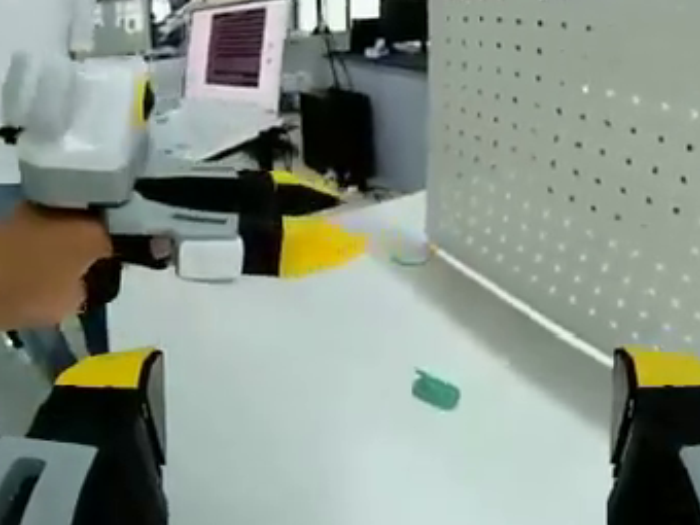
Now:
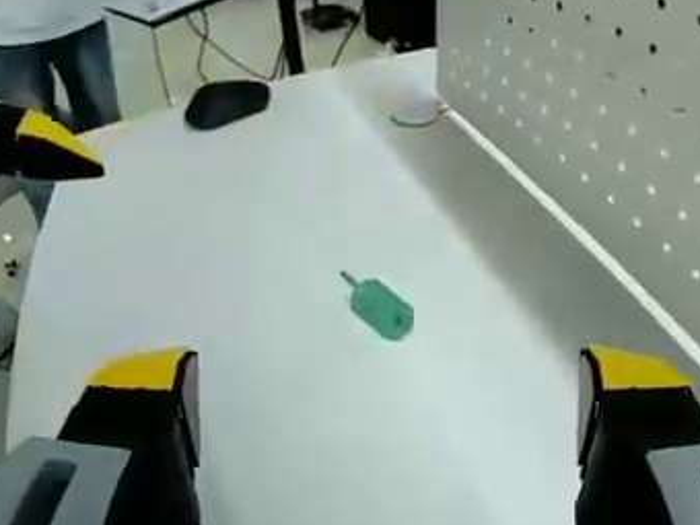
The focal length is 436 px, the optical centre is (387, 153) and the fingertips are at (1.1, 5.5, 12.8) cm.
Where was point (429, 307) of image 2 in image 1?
[470, 389]
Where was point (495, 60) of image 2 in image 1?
[480, 216]
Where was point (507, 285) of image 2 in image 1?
[528, 378]
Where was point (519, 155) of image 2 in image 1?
[505, 282]
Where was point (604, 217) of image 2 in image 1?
[589, 324]
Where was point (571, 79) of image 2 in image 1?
[543, 229]
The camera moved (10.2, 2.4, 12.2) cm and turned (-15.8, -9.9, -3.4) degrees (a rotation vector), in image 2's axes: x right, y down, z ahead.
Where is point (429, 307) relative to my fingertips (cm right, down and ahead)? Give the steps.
Same point in image 1: (470, 389)
Lens distortion: too large to triangulate
Depth by eye ≈ 25.5 cm
Right of the camera ≈ 2.6 cm
Down from the camera ≈ 9.5 cm
Offset = (right, down, depth) − fingertips = (2.6, 9.5, 25.5) − (1.1, 5.5, 12.8) = (1.5, 4.0, 12.7) cm
Between the fingers? no
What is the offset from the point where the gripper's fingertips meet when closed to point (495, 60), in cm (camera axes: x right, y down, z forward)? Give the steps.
Same point in image 1: (480, 216)
Lens distortion: small
With the camera's turn undone = (480, 216) rotated by (15.8, 9.9, 3.4) degrees = (562, 103)
Disparity in x = 562 − 495 = 67 px
Pixels from centre = 562 − 387 = 175 px
Depth = (focal length × move right − pixels from centre × move ahead) ÷ disparity = (436 × 10.2 − 175 × 12.2) ÷ 67 = (4447.2 − 2135) ÷ 67 = 2312.2 ÷ 67 = 34.5 cm
Right of the camera ≈ 8.8 cm
Down from the camera ≈ -7.6 cm
Offset = (right, down, depth) − fingertips = (8.8, -7.6, 34.5) − (1.1, 5.5, 12.8) = (7.7, -13.1, 21.7) cm
Between the fingers? no
